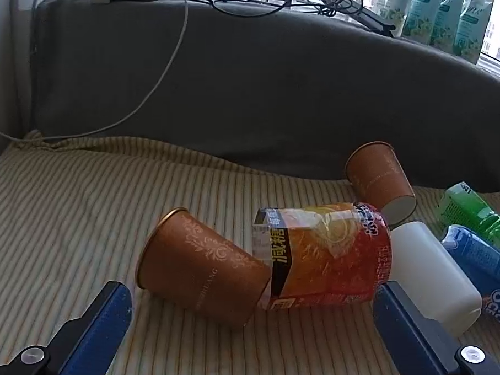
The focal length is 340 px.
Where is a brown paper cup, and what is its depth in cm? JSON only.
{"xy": [189, 264], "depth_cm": 21.8}
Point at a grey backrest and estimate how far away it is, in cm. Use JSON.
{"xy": [284, 93], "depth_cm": 42.2}
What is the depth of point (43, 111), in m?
0.417
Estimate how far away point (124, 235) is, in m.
0.302
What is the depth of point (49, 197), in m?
0.322
